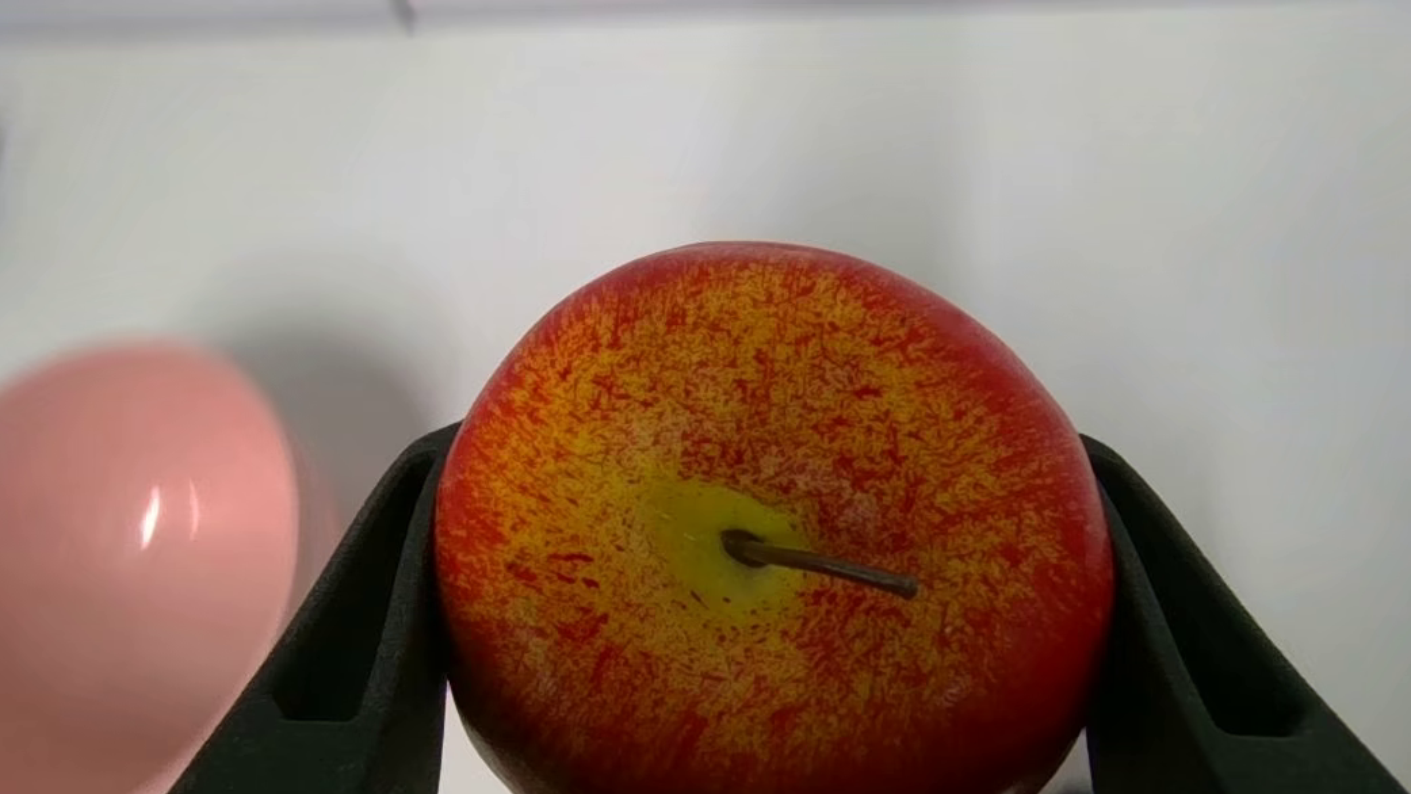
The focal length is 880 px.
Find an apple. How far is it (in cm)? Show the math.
Position in the image: (771, 544)
Opposite edges: (438, 574), (1111, 574)
Size in the image = 1111 - 438 = 673 px
True size ≈ 7.3 cm
Distance = focal length × true size / size in the image = 880 × 7.3 / 673 = 9.5 cm
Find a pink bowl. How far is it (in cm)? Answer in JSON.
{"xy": [67, 600], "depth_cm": 30.9}
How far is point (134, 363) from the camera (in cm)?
29.3
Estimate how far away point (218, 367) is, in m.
0.29
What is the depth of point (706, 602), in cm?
8.8
